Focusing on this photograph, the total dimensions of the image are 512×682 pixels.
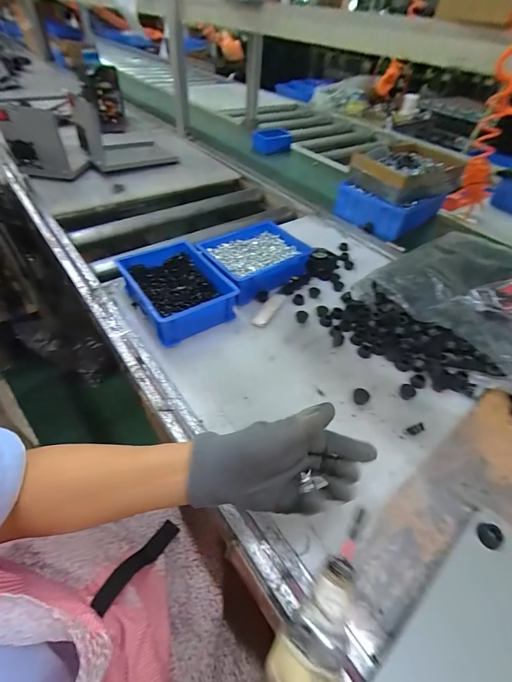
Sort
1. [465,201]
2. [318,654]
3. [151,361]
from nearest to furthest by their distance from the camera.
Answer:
[318,654] → [151,361] → [465,201]

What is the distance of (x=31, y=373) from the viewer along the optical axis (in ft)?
4.328

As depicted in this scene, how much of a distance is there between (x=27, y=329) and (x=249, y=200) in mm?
932

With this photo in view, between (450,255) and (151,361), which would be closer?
(151,361)

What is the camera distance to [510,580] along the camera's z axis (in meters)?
0.321

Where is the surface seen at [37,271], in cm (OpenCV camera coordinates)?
(-83.7, -26.6, 120.1)

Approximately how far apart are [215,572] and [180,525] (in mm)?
82

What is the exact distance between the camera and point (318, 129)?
65.93 inches

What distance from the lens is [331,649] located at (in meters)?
0.190

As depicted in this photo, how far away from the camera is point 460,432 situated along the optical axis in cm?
44.4

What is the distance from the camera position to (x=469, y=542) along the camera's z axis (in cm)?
34.4

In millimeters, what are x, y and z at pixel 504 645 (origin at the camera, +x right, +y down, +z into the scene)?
(228, 279, 287)

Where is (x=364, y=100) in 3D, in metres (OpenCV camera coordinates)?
(0.751, -1.663, 2.171)

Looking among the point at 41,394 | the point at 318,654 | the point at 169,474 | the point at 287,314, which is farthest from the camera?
the point at 41,394

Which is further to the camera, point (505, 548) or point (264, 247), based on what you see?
point (264, 247)

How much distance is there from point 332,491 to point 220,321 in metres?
0.350

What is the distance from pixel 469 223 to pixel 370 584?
1059 mm

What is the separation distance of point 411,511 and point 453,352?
10.95 inches

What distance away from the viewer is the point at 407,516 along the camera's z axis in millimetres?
367

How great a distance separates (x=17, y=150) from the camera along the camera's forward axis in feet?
2.816

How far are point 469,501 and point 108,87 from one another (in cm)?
173.4

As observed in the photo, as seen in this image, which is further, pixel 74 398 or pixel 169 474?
pixel 74 398

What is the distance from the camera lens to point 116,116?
1317 millimetres
